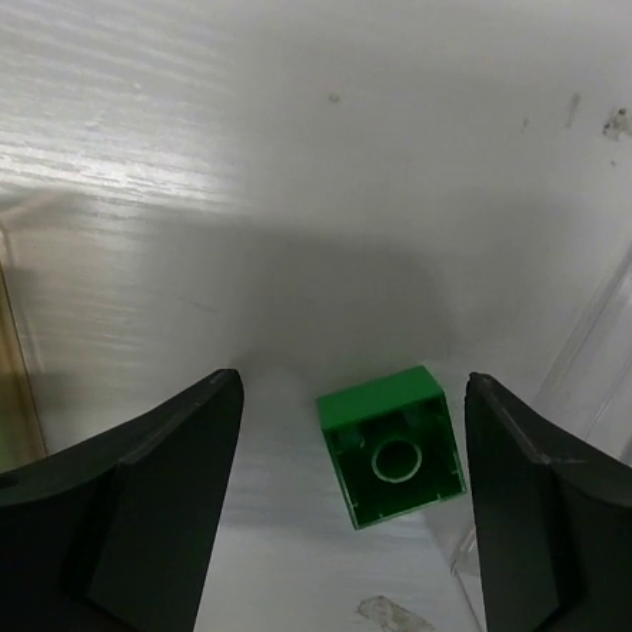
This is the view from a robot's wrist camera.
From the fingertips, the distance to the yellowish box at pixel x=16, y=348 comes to 8.3cm.
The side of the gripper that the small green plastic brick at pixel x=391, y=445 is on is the right.
